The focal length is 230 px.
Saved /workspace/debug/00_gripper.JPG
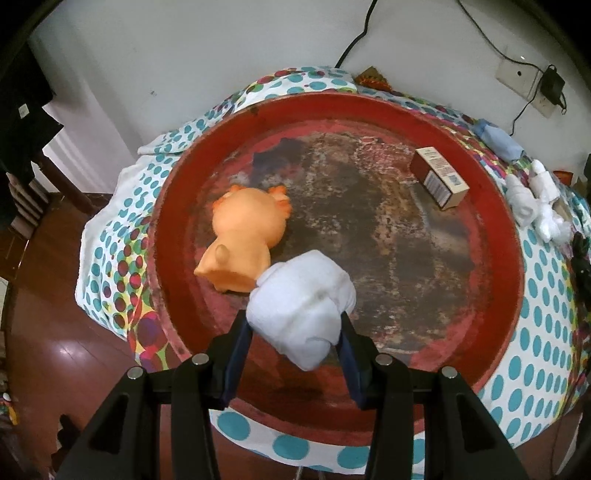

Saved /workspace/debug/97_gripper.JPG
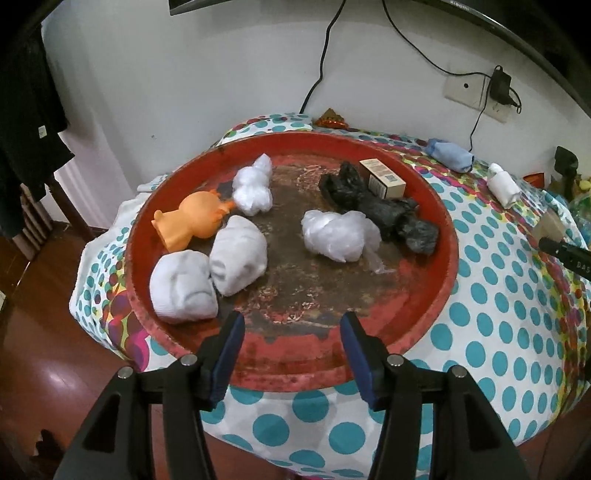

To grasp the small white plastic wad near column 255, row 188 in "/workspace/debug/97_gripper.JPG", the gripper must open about 41 mm.
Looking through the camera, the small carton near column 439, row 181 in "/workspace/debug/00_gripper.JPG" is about 171 mm away.
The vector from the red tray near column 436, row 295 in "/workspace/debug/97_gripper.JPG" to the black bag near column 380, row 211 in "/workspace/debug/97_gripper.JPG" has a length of 96 mm.
